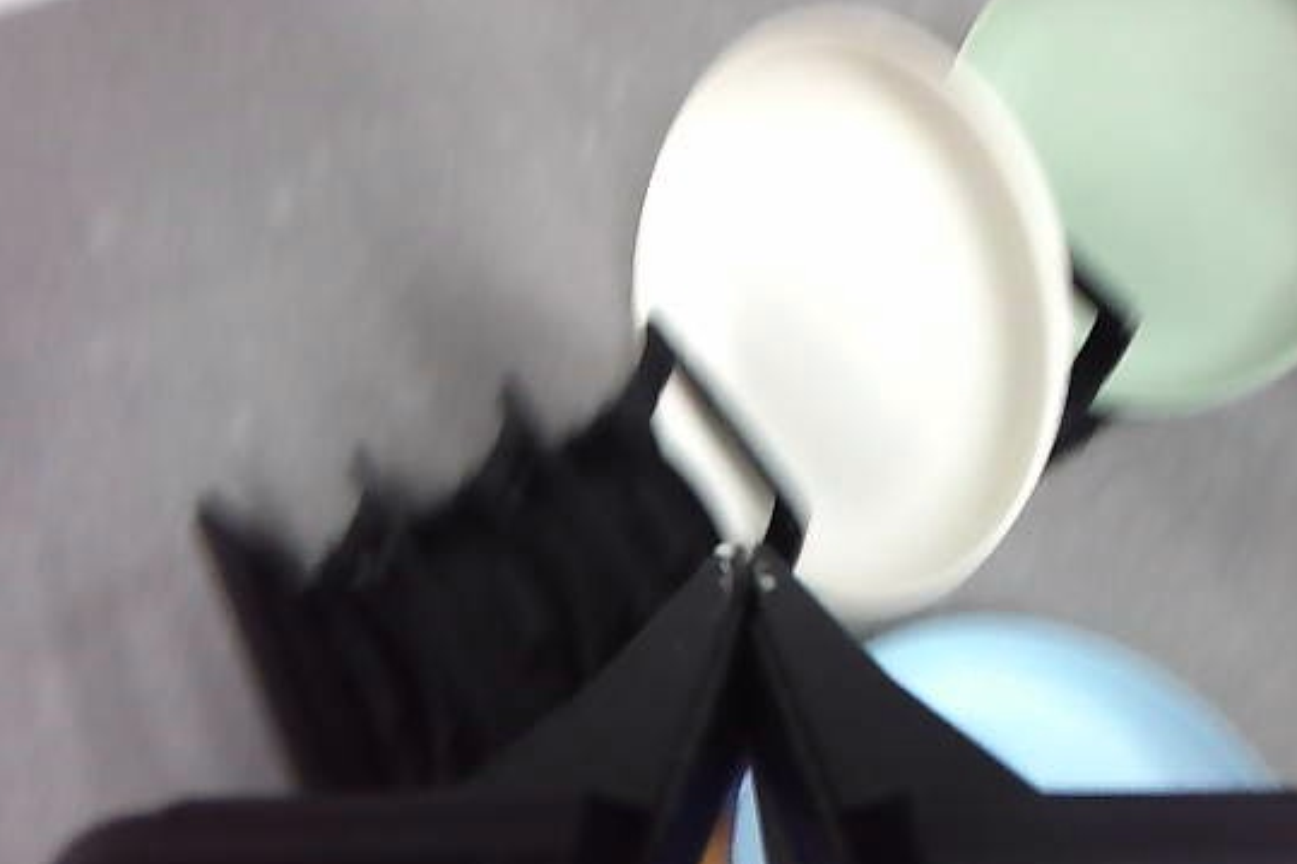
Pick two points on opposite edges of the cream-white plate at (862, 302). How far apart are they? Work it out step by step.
Real span ≈ 18.9 cm
Edges: (716, 58), (1017, 514)
Span in the image = √((1017 − 716)² + (514 − 58)²) = 546 px
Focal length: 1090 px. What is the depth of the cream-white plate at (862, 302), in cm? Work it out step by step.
Depth = focal length × real span ÷ span in the image = 1090 × 18.9 ÷ 546 = 37.7 cm
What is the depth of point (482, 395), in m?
0.48
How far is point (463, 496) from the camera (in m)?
0.43
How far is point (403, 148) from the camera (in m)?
0.57
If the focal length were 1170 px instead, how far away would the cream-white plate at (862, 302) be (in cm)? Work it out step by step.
Depth = focal length × real span ÷ span in the image = 1170 × 18.9 ÷ 546 = 40.5 cm
